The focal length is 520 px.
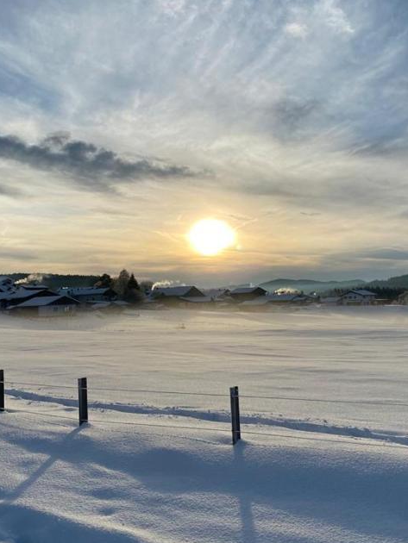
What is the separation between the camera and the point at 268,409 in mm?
13158

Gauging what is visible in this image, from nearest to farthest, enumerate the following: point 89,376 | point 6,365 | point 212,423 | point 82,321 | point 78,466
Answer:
1. point 78,466
2. point 212,423
3. point 89,376
4. point 6,365
5. point 82,321

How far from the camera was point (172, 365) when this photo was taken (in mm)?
24339

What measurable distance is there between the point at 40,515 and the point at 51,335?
141 ft

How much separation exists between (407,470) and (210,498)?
2846 mm

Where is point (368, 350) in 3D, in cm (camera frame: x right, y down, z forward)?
(1076, 519, 3345)

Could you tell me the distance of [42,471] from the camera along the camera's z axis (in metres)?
8.46

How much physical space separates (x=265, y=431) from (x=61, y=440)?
12.9 feet

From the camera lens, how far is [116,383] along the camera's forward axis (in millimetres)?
18456

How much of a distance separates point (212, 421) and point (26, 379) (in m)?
9.94

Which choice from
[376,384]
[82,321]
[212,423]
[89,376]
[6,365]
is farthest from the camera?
[82,321]

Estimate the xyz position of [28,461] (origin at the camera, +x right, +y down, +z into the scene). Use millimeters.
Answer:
(-2926, 3184, 8975)

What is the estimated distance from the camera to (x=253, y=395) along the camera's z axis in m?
15.9

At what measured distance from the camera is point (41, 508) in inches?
273

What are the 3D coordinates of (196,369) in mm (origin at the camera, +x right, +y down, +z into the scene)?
(-314, 4304, 22895)

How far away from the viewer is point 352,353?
102 ft

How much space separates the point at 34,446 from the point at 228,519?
4808mm

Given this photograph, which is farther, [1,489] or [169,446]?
[169,446]

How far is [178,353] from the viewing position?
3115 cm

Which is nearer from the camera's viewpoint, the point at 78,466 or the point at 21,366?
the point at 78,466

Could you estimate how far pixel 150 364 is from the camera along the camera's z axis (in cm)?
2497

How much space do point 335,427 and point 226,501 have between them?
4.49m

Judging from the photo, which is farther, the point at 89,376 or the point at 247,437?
the point at 89,376
